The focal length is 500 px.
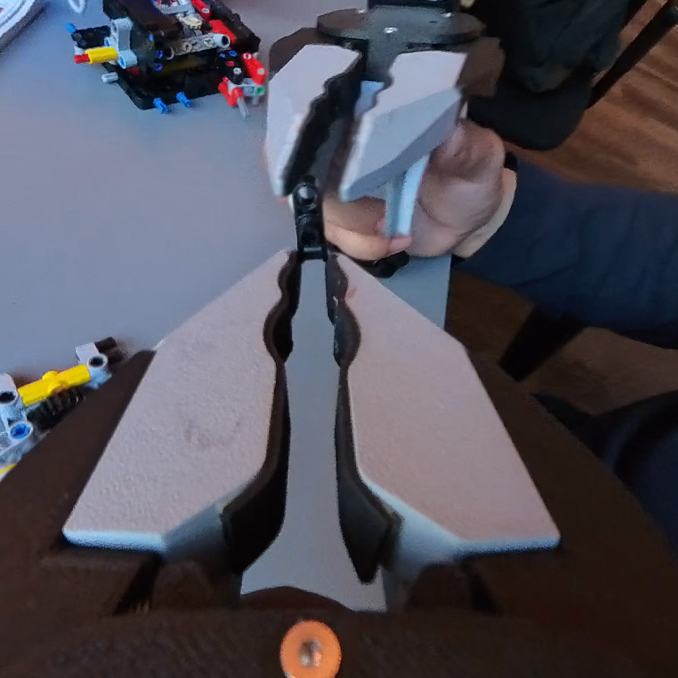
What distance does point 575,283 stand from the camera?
336mm

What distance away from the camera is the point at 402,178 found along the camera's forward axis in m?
0.17

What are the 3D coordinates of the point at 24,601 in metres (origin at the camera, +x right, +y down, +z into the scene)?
(-0.036, 0.030, 0.058)

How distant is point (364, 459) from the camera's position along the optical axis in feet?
0.25

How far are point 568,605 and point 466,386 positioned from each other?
3.6cm

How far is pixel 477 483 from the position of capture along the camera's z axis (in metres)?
0.07

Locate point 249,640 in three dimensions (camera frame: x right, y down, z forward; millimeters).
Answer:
(-9, 30, 53)

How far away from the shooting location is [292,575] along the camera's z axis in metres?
0.20

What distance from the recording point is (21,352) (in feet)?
0.67

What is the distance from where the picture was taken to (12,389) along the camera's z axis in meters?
0.19

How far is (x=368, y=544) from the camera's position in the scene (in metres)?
0.08

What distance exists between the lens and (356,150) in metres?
0.14

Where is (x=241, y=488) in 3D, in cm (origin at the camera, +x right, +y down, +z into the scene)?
(-1.4, 2.0, 7.1)
